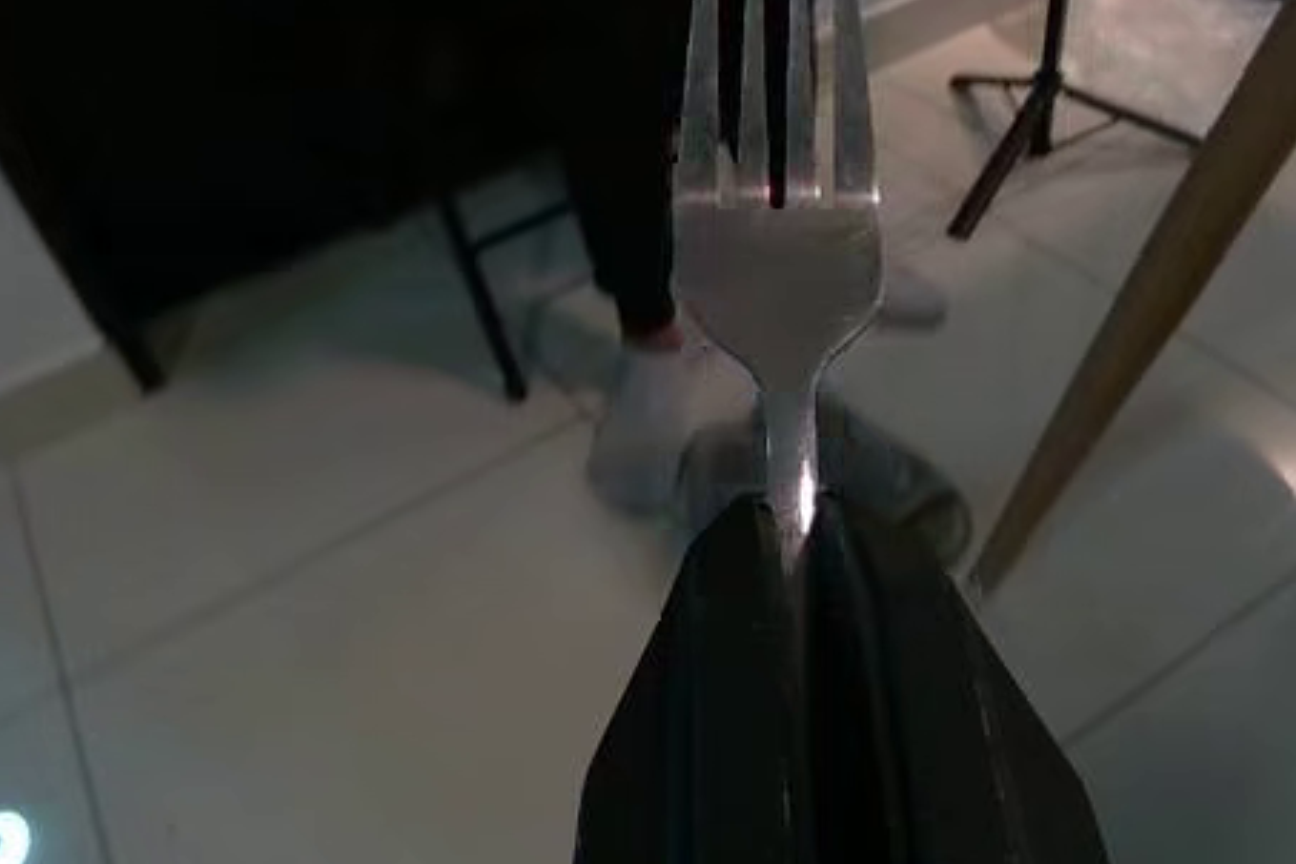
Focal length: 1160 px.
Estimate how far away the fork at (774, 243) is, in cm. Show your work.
Actual span ≈ 2.2 cm
Opposite edges: (677, 247), (880, 240)
Apparent span = √((880 - 677)² + (247 - 240)²) = 203 px
Distance = focal length × actual span / apparent span = 1160 × 2.2 / 203 = 12.6 cm
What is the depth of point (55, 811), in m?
0.922
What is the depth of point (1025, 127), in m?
1.333
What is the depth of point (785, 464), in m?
0.107
